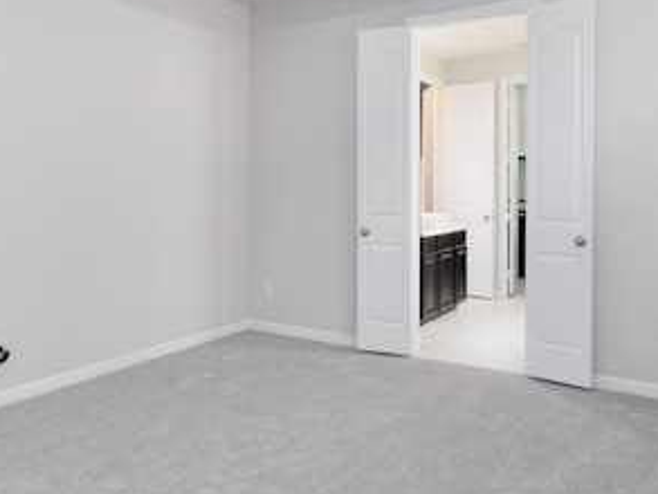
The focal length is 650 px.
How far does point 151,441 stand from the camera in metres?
3.21

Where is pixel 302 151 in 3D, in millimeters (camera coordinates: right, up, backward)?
(-235, 796, -5290)

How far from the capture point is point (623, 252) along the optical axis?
410 centimetres

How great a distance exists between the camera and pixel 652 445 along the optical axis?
10.9ft

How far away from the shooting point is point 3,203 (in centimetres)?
361

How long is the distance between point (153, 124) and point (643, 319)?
3.42 meters

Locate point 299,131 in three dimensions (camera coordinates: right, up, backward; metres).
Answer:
(-0.25, 0.96, -5.29)

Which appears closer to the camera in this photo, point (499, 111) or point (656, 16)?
point (656, 16)

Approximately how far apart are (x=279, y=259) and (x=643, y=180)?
2740 mm

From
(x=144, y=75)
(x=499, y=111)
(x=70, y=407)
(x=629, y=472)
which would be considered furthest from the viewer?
(x=499, y=111)

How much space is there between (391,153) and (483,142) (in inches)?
111

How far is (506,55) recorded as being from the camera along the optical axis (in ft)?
23.2

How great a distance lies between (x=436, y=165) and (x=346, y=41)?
113 inches

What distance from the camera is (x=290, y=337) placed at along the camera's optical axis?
5375mm

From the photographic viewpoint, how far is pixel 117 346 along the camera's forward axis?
4422 millimetres

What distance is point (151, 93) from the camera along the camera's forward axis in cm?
455

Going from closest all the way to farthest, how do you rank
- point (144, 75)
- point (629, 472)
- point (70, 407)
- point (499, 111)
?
1. point (629, 472)
2. point (70, 407)
3. point (144, 75)
4. point (499, 111)

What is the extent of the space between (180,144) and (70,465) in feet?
8.56

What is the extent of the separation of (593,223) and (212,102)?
2.91 metres

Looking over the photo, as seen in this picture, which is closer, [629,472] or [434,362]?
[629,472]

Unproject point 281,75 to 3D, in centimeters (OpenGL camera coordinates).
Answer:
(-40, 144, -531)

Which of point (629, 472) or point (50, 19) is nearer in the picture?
point (629, 472)

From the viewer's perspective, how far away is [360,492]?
9.02ft
